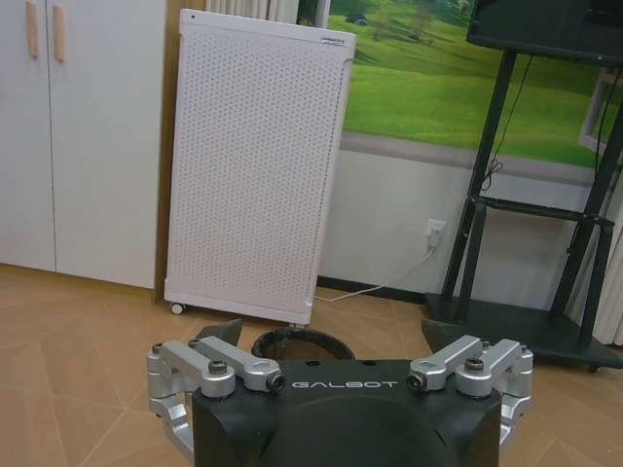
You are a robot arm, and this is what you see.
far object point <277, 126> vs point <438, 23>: point <438, 23>
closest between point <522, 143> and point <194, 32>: point <194, 32>
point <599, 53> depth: 1.4 metres
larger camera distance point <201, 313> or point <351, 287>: point <351, 287>
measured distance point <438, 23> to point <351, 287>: 1.2 metres
